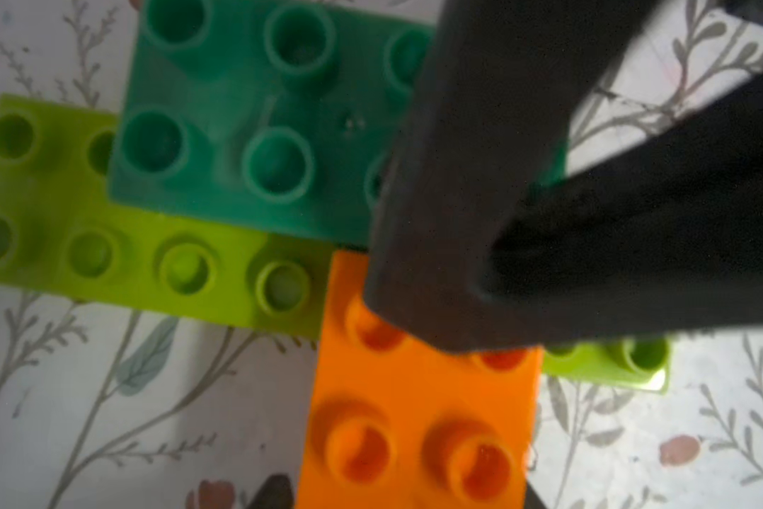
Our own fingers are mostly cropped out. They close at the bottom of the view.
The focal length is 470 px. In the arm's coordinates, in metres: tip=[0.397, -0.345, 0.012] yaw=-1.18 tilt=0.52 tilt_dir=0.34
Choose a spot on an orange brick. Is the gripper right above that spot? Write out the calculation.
Orange brick: pixel (419, 470)
Where the gripper would land: (403, 497)
Gap right in the picture ≈ 0.002 m
Gap up in the picture ≈ 0.015 m
Picture right, in the arm's axes = (cos(yaw), sin(yaw)) = (cos(-1.18), sin(-1.18)) = (0.381, -0.925)
Picture up, in the arm's axes = (-sin(yaw), cos(yaw)) = (0.925, 0.381)
Move = gap right * picture right + gap up * picture up = 0.002 * (0.381, -0.925) + 0.015 * (0.925, 0.381) = (0.015, 0.004) m
New position = tip + move = (0.397, -0.345) + (0.015, 0.004) = (0.412, -0.341) m
Length of the move = sqrt(0.015^2 + 0.004^2) = 0.016 m
Lined up (within 0.02 m)? 0.016 < 0.02, so yes
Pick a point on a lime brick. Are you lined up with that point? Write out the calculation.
Lime brick: pixel (137, 257)
Where the gripper would land: (403, 497)
Gap right in the picture ≈ -0.047 m
Gap up in the picture ≈ 0.045 m
Picture right, in the arm's axes = (cos(yaw), sin(yaw)) = (cos(-1.18), sin(-1.18)) = (0.381, -0.925)
Picture up, in the arm's axes = (-sin(yaw), cos(yaw)) = (0.925, 0.381)
Move = gap right * picture right + gap up * picture up = -0.047 * (0.381, -0.925) + 0.045 * (0.925, 0.381) = (0.024, 0.061) m
New position = tip + move = (0.397, -0.345) + (0.024, 0.061) = (0.421, -0.284) m
Length of the move = sqrt(0.024^2 + 0.061^2) = 0.066 m
Lined up (within 0.02 m)? 0.066 >= 0.02, so no
